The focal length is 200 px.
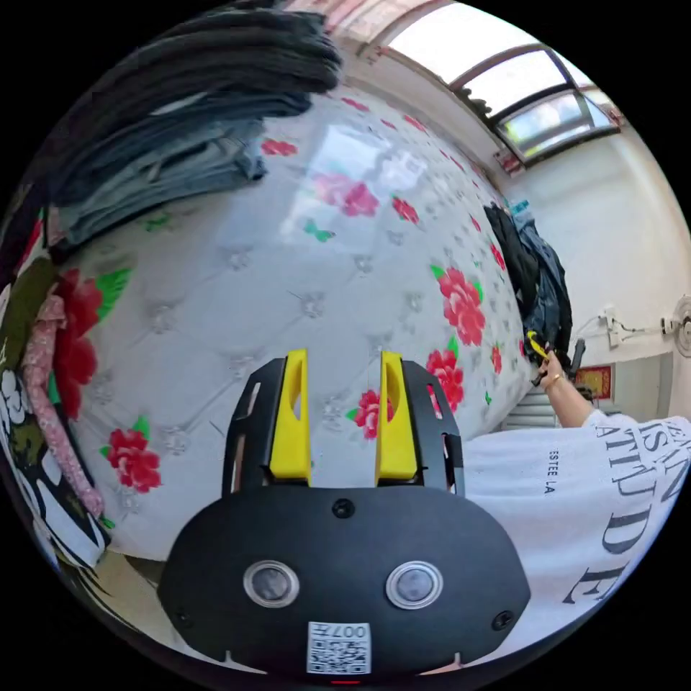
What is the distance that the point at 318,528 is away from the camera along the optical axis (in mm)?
41

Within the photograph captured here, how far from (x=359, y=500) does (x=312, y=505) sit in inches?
0.52

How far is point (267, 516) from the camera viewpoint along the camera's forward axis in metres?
0.042

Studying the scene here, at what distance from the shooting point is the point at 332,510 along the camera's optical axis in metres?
0.045

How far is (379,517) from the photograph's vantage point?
0.142 feet

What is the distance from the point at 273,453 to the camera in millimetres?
66

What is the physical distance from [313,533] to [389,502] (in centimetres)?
2.2

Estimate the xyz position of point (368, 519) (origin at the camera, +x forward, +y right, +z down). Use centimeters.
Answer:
(4.3, 0.5, 4.4)

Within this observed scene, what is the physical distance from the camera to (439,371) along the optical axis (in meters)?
0.358

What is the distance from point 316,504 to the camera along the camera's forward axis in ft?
0.152

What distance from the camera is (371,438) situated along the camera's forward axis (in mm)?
276

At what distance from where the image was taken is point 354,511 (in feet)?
0.149

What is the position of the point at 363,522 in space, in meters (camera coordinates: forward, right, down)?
(0.042, 0.004, 0.045)

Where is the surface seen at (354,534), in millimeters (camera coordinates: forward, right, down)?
(40, 2, 47)
